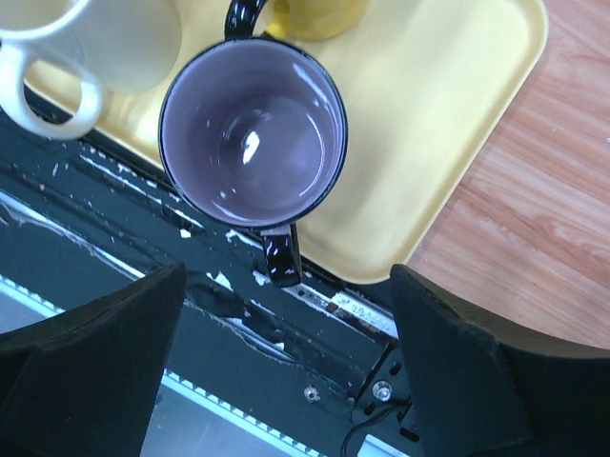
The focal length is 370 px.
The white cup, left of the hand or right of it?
left
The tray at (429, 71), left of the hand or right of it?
right
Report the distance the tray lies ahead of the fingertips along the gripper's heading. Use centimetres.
15.8 centimetres
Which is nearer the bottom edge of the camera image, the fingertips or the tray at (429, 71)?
the fingertips
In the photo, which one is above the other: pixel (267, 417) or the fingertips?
the fingertips
